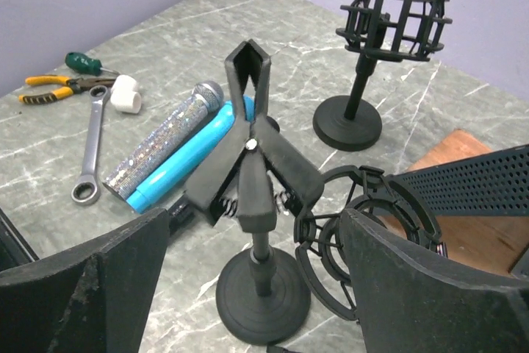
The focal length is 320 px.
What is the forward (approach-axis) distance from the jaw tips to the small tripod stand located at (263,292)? Close to 1.7 inches.
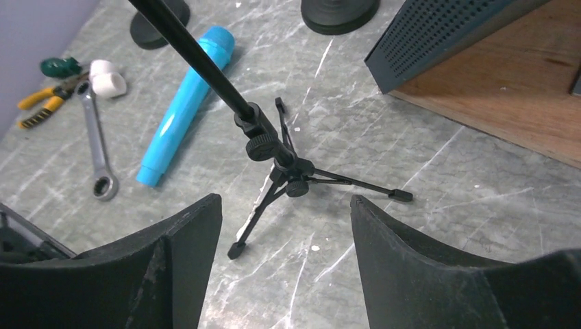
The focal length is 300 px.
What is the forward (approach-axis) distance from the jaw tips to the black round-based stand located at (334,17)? Close to 12.6 inches.
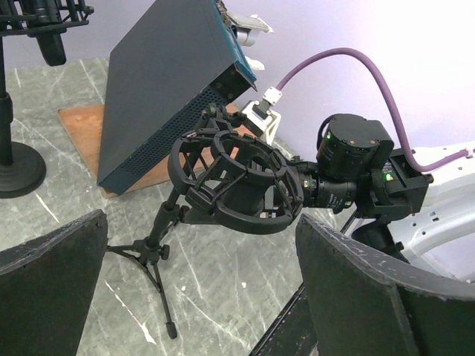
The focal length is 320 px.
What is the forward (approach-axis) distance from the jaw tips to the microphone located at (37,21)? Close to 8.3 inches.
